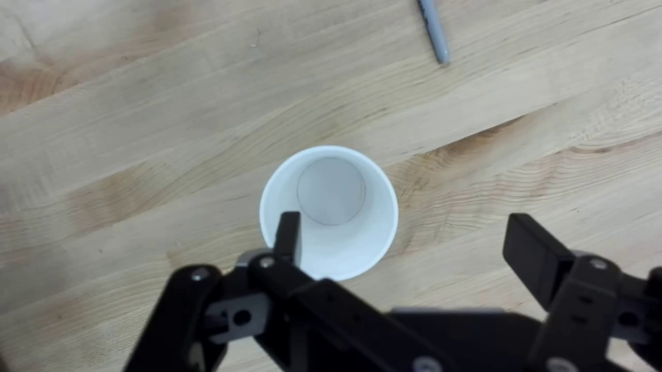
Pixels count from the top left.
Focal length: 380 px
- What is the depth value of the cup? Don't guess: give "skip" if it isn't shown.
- 340 mm
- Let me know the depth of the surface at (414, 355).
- 72 mm
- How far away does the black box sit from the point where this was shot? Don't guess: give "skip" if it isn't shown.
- skip
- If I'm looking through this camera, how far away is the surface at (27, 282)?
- 365 mm
